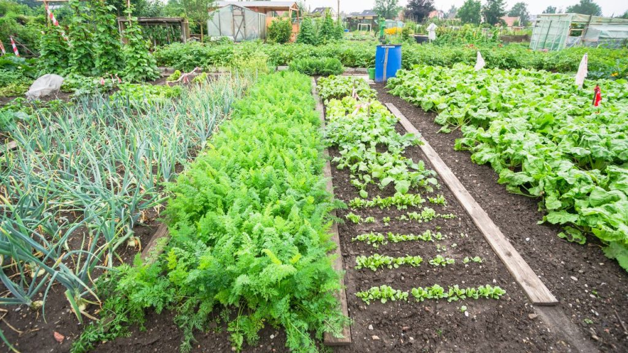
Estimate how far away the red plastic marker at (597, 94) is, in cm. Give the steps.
Edges: (598, 84), (596, 107)
Actual size across the line of sight ≈ 32.0 cm
Size in pixels = sqrt((598 - 596)^2 + (107 - 84)^2) = 23 px
Focal length ≈ 310 px
Depth = focal length * actual size / size in pixels = 310 * 32.0 / 23 = 431.3 cm
